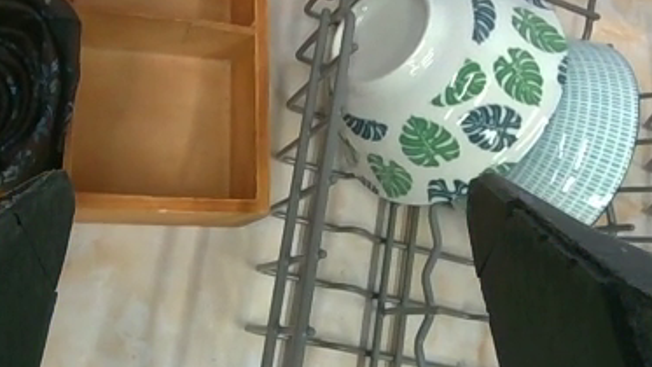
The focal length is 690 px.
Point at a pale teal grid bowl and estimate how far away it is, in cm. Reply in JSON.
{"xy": [577, 163], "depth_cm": 28.5}
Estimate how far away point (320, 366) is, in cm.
33.4
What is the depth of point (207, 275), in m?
0.33
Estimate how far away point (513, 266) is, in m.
0.12
